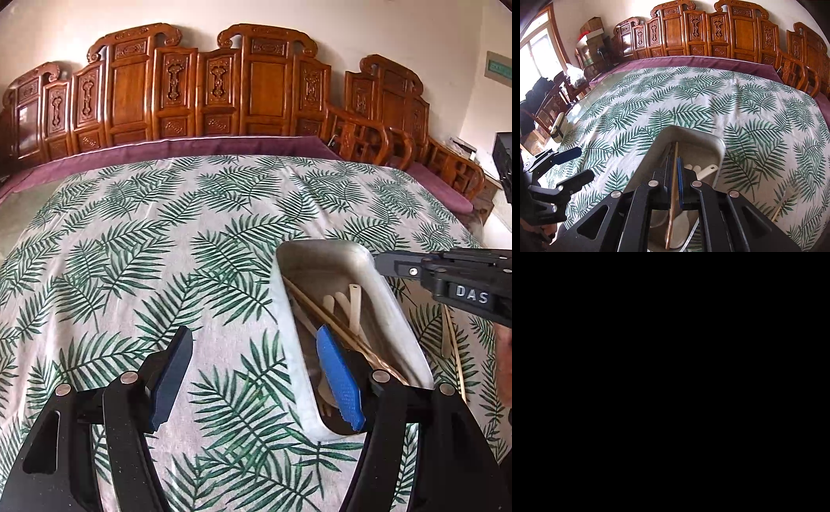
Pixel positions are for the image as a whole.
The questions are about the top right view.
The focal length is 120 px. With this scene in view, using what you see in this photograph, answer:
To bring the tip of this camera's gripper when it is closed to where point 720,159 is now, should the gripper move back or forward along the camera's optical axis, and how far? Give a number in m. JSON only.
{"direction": "forward", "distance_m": 0.083}

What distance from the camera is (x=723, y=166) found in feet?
0.692

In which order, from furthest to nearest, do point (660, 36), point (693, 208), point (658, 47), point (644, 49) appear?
point (644, 49)
point (658, 47)
point (660, 36)
point (693, 208)

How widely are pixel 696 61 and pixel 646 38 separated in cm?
75.9

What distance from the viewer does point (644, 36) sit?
107.0 centimetres

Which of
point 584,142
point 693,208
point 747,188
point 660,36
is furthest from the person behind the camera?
point 660,36

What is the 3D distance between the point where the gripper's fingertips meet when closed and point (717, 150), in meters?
0.115

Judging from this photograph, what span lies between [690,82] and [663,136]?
0.287m

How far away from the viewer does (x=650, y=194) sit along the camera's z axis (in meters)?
0.071

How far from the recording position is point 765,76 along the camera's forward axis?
1.988ft

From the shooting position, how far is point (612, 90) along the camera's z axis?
0.531 m

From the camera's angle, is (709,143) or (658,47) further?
(658,47)

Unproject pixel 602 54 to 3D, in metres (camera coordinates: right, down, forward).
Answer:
(-0.980, -1.051, 1.171)

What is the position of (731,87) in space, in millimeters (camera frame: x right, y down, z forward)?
(203, -156, 371)

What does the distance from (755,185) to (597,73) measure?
1.883 metres

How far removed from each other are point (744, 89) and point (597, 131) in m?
0.530

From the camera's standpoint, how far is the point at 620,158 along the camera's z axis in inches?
10.45

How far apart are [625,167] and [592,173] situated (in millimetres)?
138

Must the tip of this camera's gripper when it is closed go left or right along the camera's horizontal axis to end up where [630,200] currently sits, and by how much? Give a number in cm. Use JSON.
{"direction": "left", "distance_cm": 3.2}

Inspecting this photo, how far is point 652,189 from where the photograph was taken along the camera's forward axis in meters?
0.074

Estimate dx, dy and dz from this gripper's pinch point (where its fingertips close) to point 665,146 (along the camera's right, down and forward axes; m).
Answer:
(-0.020, -0.003, 0.116)

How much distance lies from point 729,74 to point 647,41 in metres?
1.187

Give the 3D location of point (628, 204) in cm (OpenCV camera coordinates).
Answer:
(-3.2, 5.1, 6.8)

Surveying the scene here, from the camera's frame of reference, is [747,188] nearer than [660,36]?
Yes

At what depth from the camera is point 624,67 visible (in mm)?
1197

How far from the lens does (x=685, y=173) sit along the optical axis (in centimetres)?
9.4

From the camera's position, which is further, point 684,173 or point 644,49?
point 644,49
